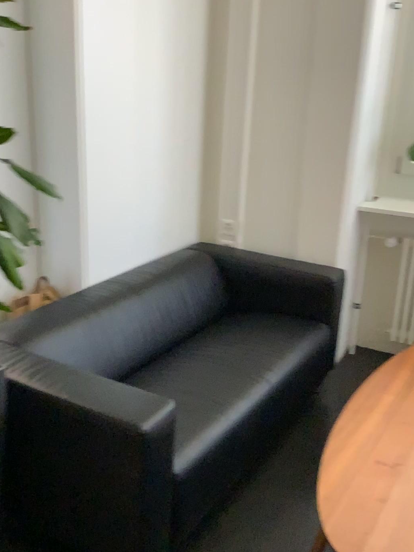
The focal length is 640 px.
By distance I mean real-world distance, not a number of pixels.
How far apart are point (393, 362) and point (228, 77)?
1631mm

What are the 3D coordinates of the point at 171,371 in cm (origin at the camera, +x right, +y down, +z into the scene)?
(-14, 38, 257)

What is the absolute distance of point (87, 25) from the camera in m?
2.51

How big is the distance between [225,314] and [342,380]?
725 millimetres

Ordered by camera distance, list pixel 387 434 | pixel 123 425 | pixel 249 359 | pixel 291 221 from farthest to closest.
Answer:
pixel 291 221
pixel 249 359
pixel 387 434
pixel 123 425

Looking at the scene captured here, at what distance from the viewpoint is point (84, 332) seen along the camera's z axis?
97.0 inches

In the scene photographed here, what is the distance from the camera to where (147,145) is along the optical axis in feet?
10.2

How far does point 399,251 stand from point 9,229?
8.07 feet

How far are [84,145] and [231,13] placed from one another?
3.86 ft

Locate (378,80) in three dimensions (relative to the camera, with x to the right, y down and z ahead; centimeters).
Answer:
(91, -104, 346)

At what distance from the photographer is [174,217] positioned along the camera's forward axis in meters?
3.48

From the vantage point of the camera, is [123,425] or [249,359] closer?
[123,425]

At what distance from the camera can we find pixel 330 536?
1.73 metres

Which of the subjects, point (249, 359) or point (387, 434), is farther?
point (249, 359)

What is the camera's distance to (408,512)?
1823 millimetres

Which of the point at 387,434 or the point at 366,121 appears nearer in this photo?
the point at 387,434

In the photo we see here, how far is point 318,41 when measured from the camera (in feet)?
10.1

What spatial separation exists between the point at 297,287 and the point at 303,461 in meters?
0.85

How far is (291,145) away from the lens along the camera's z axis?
329cm

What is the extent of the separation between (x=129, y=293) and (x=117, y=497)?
113cm

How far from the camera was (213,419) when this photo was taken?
223 cm

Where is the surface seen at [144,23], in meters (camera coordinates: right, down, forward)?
(-0.28, -1.14, 2.89)

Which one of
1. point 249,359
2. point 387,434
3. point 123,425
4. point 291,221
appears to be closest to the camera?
point 123,425
